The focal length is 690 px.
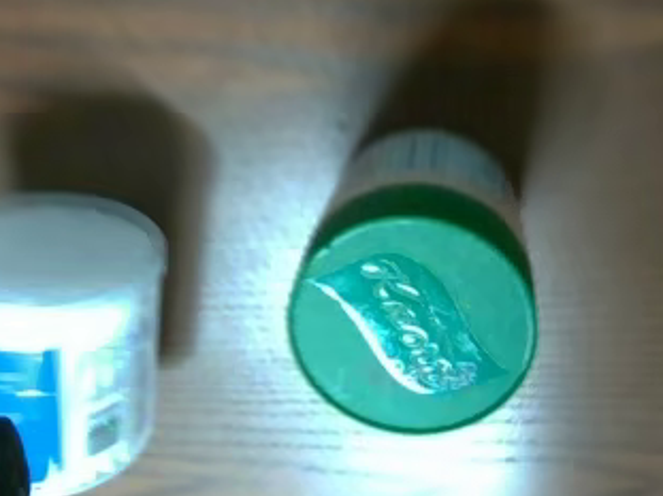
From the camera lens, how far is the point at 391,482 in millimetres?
312

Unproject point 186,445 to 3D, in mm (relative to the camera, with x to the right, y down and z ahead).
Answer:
(-66, 90, 322)

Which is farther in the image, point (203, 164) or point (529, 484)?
point (529, 484)

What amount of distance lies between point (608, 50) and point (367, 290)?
124mm

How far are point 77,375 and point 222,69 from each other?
0.377 ft

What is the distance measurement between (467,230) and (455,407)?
0.047 metres

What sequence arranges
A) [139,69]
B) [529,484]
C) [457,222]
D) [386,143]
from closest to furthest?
1. [457,222]
2. [386,143]
3. [139,69]
4. [529,484]

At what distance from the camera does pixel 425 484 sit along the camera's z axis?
30.8cm

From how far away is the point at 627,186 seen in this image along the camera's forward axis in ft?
0.785

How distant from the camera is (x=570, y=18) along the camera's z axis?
8.66 inches

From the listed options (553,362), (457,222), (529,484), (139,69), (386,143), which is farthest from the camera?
(529,484)

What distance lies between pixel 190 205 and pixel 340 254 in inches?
4.70

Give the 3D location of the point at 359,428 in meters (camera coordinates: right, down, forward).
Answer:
(0.012, 0.078, 0.302)

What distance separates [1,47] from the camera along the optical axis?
0.258m

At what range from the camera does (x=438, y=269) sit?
0.541 feet

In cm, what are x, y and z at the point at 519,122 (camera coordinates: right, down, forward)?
(6.5, -4.4, 23.7)

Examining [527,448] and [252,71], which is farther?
[527,448]

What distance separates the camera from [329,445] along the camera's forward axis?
30.9 cm

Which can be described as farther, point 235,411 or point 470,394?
point 235,411

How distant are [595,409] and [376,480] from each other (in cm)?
10.1

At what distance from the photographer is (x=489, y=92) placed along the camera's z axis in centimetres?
23.4

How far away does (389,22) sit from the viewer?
0.756 ft

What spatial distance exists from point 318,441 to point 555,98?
0.177 meters
